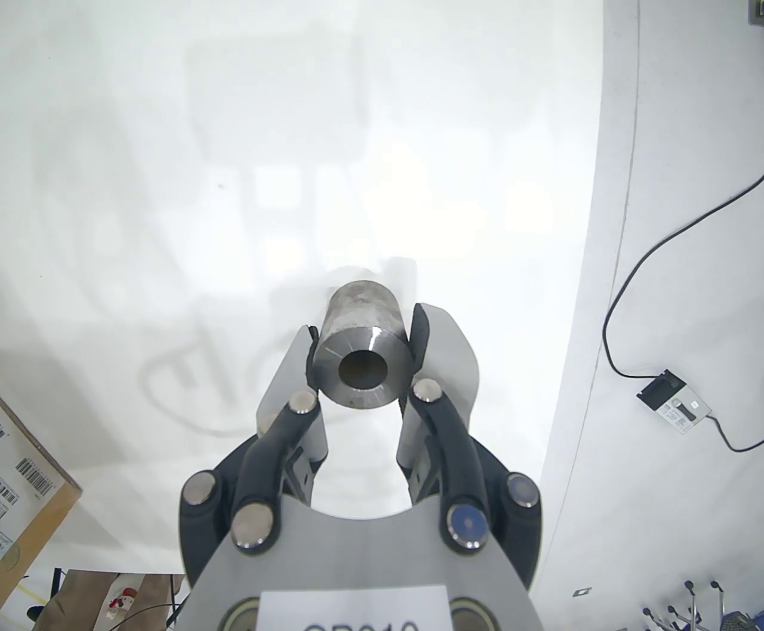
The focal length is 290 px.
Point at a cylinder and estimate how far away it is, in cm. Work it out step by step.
Location: (362, 360)
Opposite edges: (314, 357), (405, 334)
Size in the image = sqrt((405 - 314)^2 + (357 - 334)^2) = 94 px
True size ≈ 3.1 cm
Depth = focal length * true size / size in the image = 290 * 3.1 / 94 = 9.6 cm
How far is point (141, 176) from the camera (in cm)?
11.6
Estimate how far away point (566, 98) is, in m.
0.105
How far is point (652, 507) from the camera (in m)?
1.139
